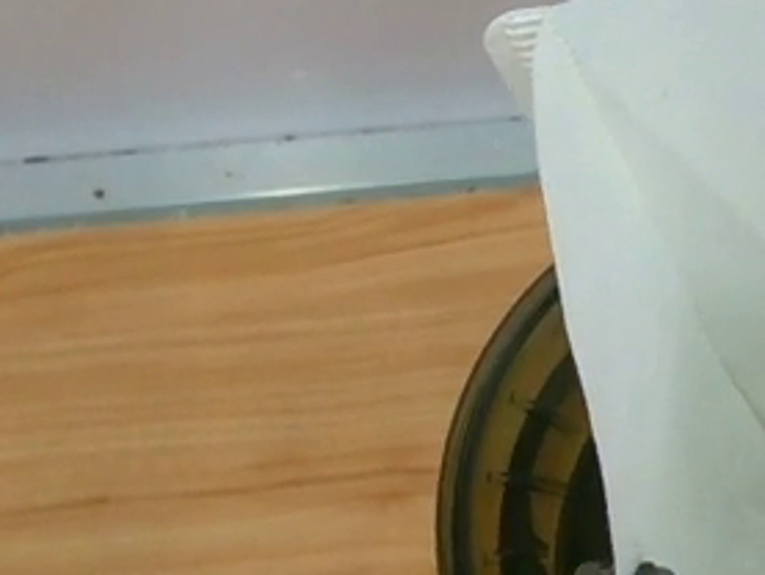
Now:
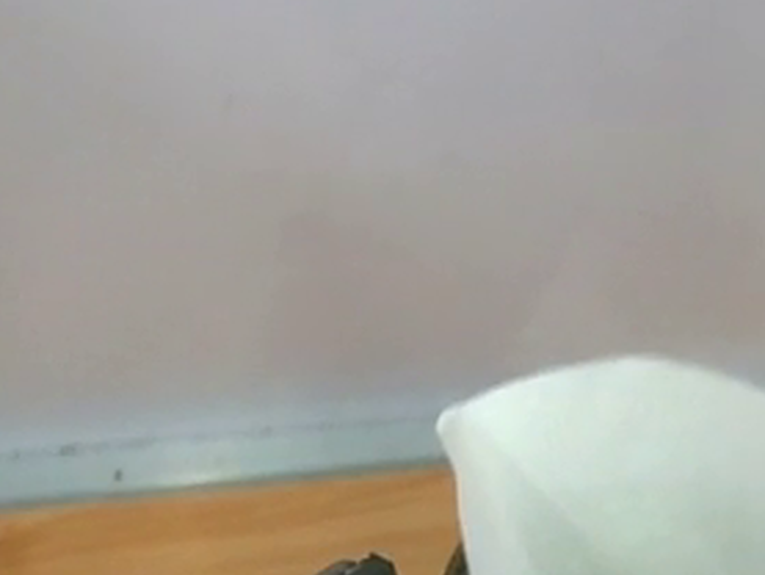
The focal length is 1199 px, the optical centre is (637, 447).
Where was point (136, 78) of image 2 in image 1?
out of view
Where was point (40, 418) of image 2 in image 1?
out of view
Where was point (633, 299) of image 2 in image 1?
out of view
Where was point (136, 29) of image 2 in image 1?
out of view
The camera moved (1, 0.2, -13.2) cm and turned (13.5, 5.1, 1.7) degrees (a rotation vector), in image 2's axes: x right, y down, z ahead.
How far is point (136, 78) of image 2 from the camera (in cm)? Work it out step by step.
Match in image 1: out of view, so can't triangulate
Depth by eye ≈ 35.3 cm
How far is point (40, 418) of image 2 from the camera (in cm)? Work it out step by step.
Match in image 1: out of view, so can't triangulate
Depth by eye ≈ 50.1 cm
